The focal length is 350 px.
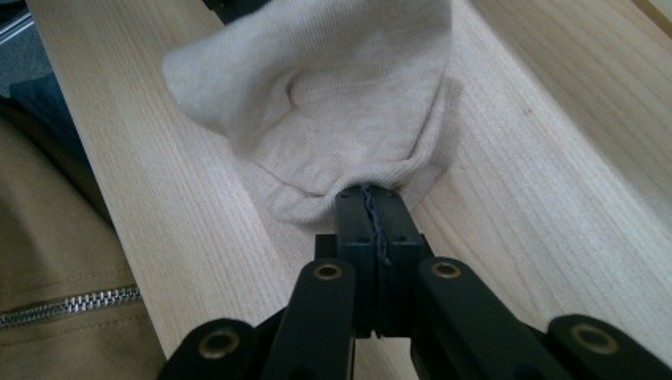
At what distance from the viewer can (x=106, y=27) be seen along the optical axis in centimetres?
16.2

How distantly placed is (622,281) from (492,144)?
0.06m

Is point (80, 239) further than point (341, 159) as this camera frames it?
Yes

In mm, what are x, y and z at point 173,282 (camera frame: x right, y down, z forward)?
(-62, 36, 132)

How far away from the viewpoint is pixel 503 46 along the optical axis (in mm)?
129

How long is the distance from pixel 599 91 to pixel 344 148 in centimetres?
9.4

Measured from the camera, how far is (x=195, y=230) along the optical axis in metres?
0.14

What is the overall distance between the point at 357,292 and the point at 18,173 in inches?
7.51

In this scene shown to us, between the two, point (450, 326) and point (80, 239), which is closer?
point (450, 326)

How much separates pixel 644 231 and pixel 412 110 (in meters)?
0.09

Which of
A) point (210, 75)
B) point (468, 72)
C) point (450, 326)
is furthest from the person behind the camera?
point (468, 72)

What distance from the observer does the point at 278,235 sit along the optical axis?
0.13 metres

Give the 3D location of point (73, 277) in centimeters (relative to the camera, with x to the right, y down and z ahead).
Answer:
(-11.8, 4.0, 15.3)

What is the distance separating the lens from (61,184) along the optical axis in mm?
171

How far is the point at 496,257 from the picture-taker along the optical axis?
11.5cm

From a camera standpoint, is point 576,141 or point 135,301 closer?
point 576,141

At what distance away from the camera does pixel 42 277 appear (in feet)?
0.51

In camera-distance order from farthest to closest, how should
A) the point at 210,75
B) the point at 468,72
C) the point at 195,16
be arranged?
the point at 195,16 → the point at 468,72 → the point at 210,75

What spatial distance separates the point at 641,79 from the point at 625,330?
0.276 ft

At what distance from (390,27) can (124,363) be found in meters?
0.17

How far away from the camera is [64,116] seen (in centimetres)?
23.4

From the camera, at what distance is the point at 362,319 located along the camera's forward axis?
2.72 inches

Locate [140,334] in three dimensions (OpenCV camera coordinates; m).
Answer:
(-0.088, 0.065, 0.154)
